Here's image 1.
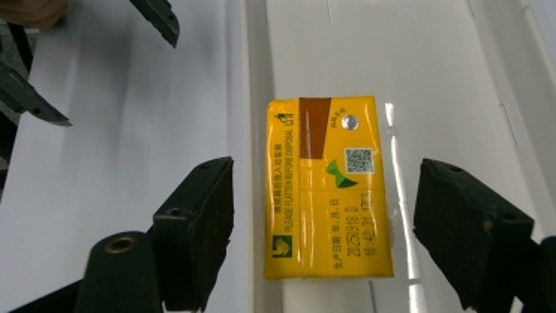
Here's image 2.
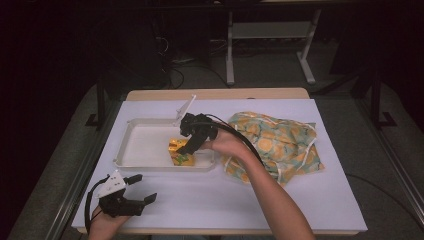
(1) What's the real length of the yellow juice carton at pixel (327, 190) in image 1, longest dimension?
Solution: around 6.3 cm
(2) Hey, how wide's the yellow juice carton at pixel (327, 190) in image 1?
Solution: around 4.0 cm
